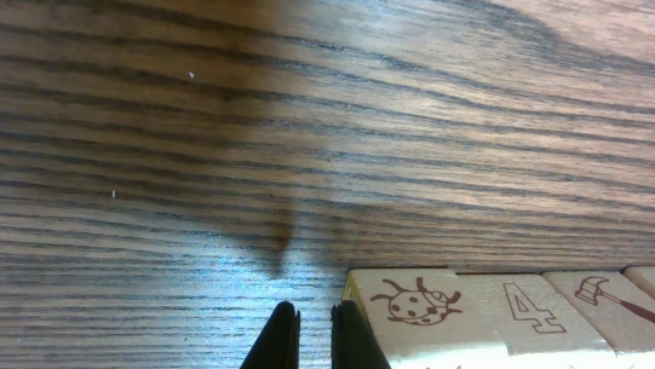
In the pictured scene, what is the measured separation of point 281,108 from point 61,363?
0.313 feet

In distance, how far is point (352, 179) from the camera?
0.312 ft

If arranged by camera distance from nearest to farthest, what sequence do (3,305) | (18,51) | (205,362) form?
(18,51), (3,305), (205,362)

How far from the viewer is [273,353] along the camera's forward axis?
0.068 m

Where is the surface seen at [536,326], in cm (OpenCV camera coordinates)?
(5.2, 3.5, 10.0)

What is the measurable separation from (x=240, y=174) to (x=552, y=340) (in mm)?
85

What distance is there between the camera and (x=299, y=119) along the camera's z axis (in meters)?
0.086

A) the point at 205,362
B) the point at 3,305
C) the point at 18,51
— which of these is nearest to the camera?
the point at 18,51

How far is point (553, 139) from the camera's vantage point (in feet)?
0.328

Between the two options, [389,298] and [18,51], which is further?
[389,298]

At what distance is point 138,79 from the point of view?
0.076 metres

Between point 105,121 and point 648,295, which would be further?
point 648,295

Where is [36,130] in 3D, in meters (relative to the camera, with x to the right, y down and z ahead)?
(-0.059, -0.011, 0.076)

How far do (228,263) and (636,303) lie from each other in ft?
0.374

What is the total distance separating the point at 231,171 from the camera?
0.088 meters

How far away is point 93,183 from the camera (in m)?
0.084

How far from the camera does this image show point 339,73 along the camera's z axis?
8.2 cm

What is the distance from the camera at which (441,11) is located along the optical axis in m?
0.080

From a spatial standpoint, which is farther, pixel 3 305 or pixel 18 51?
pixel 3 305

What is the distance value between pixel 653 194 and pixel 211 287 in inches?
4.97

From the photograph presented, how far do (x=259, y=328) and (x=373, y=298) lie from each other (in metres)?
0.037

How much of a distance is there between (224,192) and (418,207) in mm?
49

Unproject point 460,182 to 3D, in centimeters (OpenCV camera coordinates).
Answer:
(3.4, -0.1, 10.1)
